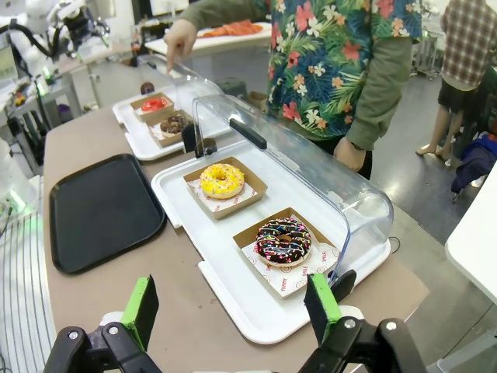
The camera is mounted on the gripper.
[request] Which object lies further away from the lens, the square brown cardboard holder at <252, 180> or the donut at <283, 240>? Format: JSON
[reply] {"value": "square brown cardboard holder"}
[request] Jaw opening for the donut at <283, 240>? Answer in inches. Format: JSON
[reply] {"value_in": 3.6}
[request] Measure how far the donut at <283, 240> and the square brown cardboard holder at <252, 180> are from each other. Answer in inches. Format: JSON
[reply] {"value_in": 7.3}
